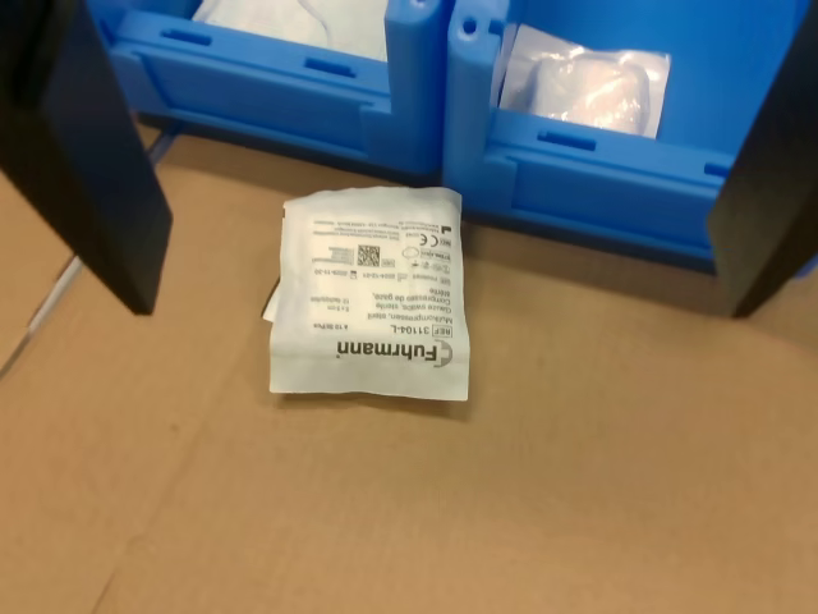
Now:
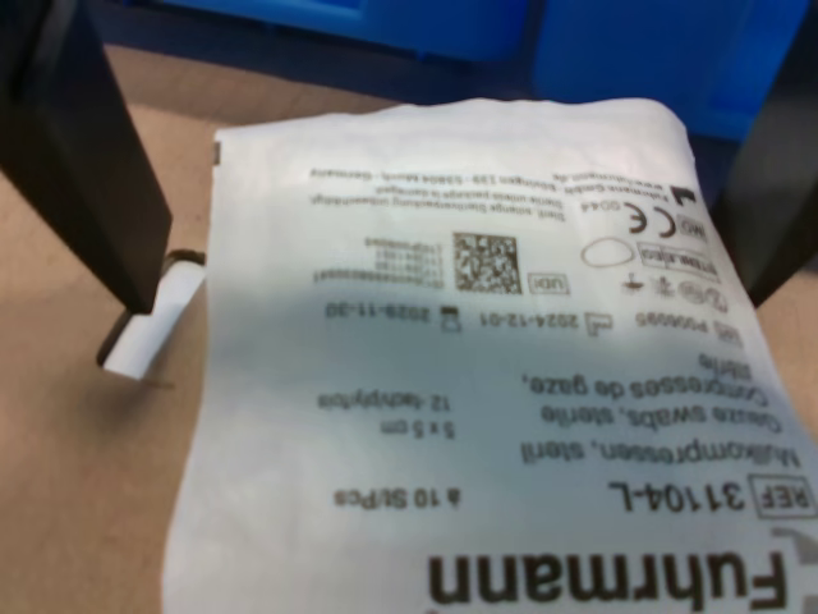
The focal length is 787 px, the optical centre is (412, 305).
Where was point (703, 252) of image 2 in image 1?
[446, 251]
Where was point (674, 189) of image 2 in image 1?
[442, 227]
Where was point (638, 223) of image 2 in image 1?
[423, 241]
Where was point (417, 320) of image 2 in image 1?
[342, 275]
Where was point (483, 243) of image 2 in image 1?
[368, 249]
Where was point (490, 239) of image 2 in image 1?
[370, 247]
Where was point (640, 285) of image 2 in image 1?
[417, 264]
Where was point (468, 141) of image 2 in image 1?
[370, 207]
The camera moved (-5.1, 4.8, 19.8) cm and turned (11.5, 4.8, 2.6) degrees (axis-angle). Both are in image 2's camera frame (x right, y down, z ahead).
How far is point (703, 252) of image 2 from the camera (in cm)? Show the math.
In image 1: (446, 251)
Lens distortion: small
Without the rotation = (446, 251) rotated by (-11.5, -4.8, -2.6) degrees = (381, 410)
Disparity in x = 381 - 703 = -322 px
Pixels from centre = 381 - 412 = -31 px
Depth = (focal length × move right - pixels from centre × move ahead) / disparity = (787 × (-5.1) - (-31) × 19.8) / (-322) = (-4013.7 - (-613.8)) / (-322) = -3399.9 / (-322) = 10.6 cm
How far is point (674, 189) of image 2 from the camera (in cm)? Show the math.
In image 1: (442, 227)
Lens distortion: small
Without the rotation = (442, 227) rotated by (-11.5, -4.8, -2.6) degrees = (376, 386)
Disparity in x = 376 - 674 = -298 px
Pixels from centre = 376 - 412 = -36 px
Depth = (focal length × move right - pixels from centre × move ahead) / disparity = (787 × (-5.1) - (-36) × 19.8) / (-298) = (-4013.7 - (-712.8)) / (-298) = -3300.9 / (-298) = 11.1 cm
